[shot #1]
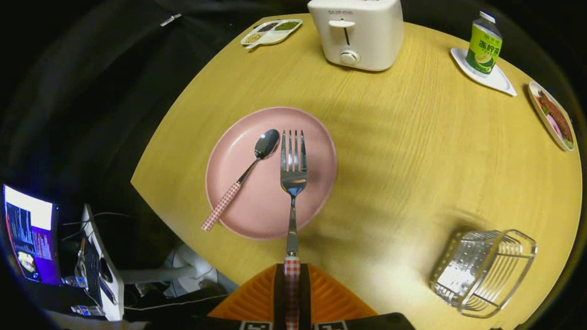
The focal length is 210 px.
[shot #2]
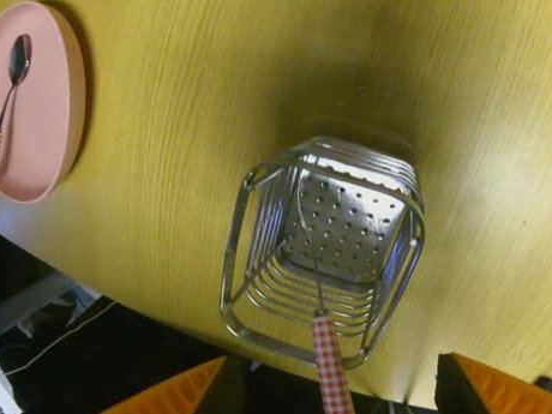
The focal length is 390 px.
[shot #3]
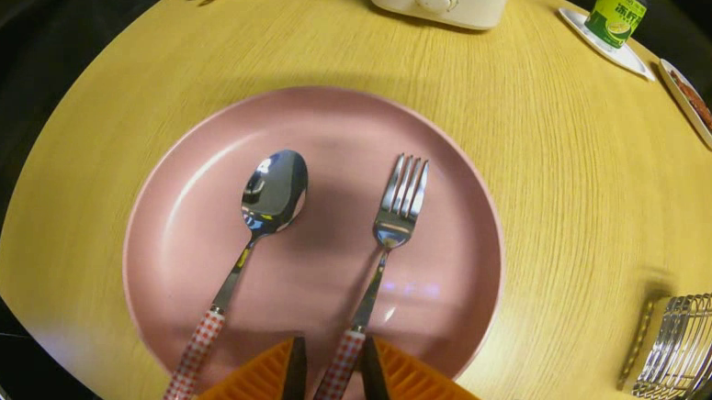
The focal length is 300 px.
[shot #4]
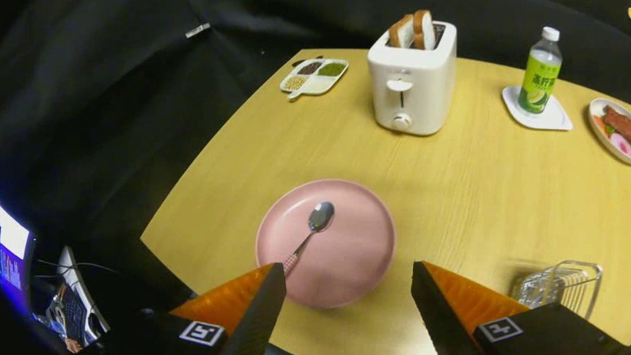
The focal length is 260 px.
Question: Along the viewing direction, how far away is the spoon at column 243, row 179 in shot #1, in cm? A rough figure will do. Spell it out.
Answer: twenty-nine centimetres

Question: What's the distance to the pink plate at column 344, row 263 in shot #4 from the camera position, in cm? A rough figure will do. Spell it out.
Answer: thirty-three centimetres

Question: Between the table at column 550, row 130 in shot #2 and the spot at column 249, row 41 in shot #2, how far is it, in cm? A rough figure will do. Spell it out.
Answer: twenty centimetres

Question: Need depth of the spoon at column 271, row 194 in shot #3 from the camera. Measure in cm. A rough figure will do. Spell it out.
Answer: sixteen centimetres

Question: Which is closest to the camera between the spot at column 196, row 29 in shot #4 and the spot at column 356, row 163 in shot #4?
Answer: the spot at column 356, row 163 in shot #4

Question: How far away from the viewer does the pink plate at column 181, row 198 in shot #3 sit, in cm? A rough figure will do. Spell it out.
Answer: sixteen centimetres

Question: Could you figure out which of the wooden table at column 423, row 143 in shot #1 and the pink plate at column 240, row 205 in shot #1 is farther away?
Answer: the pink plate

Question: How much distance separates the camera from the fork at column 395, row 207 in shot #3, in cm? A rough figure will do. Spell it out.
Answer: sixteen centimetres

